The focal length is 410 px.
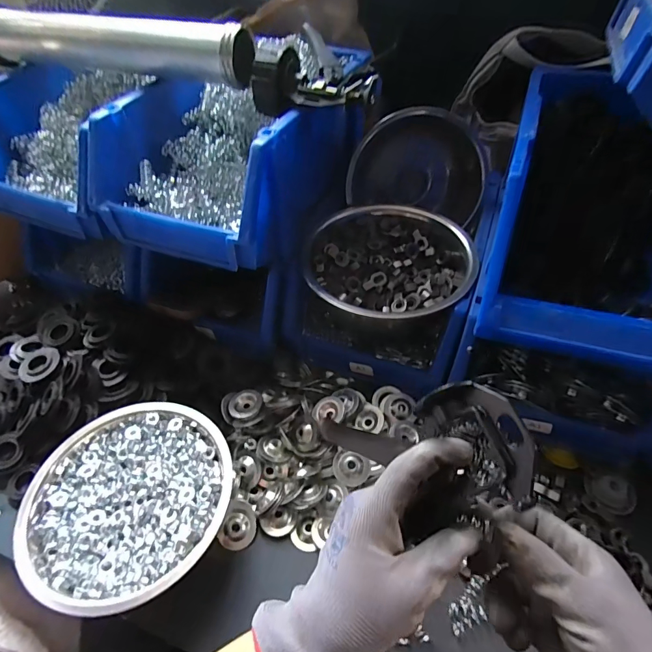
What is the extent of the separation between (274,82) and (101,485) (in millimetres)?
431

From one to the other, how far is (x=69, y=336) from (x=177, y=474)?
9.82 inches

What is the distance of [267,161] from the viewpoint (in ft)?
1.253

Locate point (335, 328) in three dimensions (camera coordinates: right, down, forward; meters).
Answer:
(0.013, 0.003, 0.559)

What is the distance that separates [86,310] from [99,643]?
426mm

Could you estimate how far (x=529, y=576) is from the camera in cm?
23.4

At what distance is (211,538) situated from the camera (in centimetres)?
35.9

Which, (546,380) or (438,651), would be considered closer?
(438,651)

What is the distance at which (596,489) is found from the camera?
0.437 m

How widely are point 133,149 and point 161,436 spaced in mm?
317

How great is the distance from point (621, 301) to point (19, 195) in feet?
2.133

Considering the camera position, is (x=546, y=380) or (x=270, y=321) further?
(x=270, y=321)

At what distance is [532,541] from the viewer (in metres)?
0.246

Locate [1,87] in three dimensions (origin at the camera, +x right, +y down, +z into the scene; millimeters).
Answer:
(-400, -294, 510)

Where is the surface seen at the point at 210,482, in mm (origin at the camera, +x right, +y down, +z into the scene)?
(-110, 149, 395)

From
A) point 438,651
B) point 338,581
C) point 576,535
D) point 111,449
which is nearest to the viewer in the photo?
point 338,581

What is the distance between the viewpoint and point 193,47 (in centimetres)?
42.1

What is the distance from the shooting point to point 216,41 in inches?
16.27

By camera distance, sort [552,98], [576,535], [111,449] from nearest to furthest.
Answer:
[576,535] < [111,449] < [552,98]

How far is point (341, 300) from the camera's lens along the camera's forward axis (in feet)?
1.495

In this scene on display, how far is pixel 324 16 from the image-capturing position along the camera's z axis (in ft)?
2.014

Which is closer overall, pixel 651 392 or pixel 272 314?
pixel 651 392

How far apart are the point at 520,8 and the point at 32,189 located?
2.667ft
